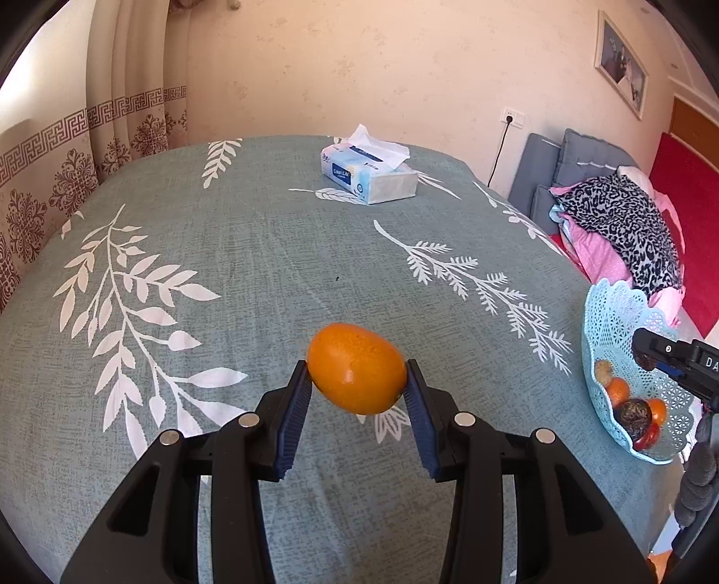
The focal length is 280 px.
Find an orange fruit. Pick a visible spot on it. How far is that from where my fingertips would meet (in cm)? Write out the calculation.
Where the fingertips would meet: pixel (356, 369), depth ≈ 13.1 cm
Orange fruit: pixel (357, 373), depth ≈ 10.1 cm
Forward = object depth - fingertip depth = 10.1 - 13.1 = -3.0 cm
Right of the fingertips ≈ 0.0 cm
Down from the fingertips ≈ -0.6 cm
Distance = sqrt(forward^2 + right^2 + down^2) = sqrt((-3.0)^2 + 0.0^2 + (-0.6)^2) = 3.1 cm
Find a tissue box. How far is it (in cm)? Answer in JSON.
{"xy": [369, 173], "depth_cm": 32.6}
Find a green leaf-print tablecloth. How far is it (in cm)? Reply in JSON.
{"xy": [252, 269], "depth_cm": 24.2}
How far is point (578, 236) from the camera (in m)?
1.067
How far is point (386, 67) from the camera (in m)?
0.846
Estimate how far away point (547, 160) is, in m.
1.181
